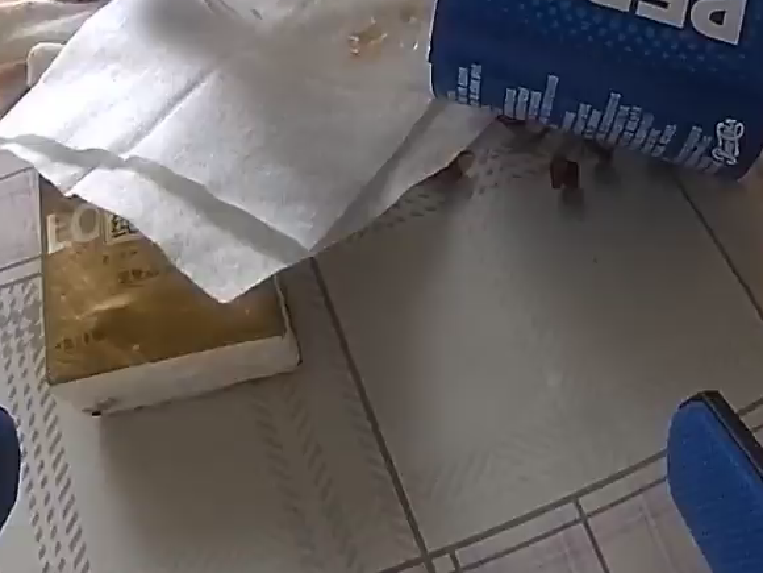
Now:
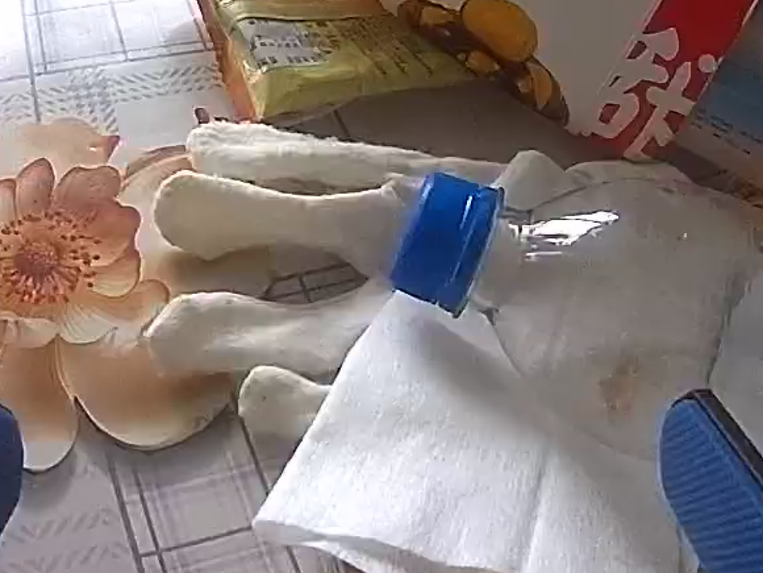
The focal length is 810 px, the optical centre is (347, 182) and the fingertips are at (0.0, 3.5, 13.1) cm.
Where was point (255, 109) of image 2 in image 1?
out of view
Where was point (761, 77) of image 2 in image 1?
out of view
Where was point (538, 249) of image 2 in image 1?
out of view
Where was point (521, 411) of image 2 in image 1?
[217, 46]
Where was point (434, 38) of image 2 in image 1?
out of view
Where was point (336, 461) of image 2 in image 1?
[46, 92]
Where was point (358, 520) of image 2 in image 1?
[35, 126]
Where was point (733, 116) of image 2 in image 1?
out of view
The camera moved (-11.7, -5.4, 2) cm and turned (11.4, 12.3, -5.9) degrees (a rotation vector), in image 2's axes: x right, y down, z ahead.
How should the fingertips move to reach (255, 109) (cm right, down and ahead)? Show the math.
Match in image 1: out of view, so can't triangulate
Depth ≈ 24.9 cm
Right of the camera = (x - centre x) × depth / focal length = (255 - 347) × 24.9 / 810 = -2.8 cm
Down from the camera = (y - centre y) × depth / focal length = (109 - 182) × 24.9 / 810 = -2.2 cm
Offset = (right, down, depth) - fingertips = (-2.8, -2.2, 24.9) - (0.0, 3.5, 13.1) = (-2.8, -5.7, 11.8) cm
Between the fingers? no
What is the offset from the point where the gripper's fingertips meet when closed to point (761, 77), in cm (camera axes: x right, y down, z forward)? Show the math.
Match in image 1: out of view, so can't triangulate
Depth ≈ 24.7 cm
Right of the camera ≈ 14.0 cm
Down from the camera ≈ -3.5 cm
Offset = (right, down, depth) - fingertips = (14.0, -3.5, 24.7) - (0.0, 3.5, 13.1) = (14.0, -7.0, 11.6) cm
Between the fingers? no
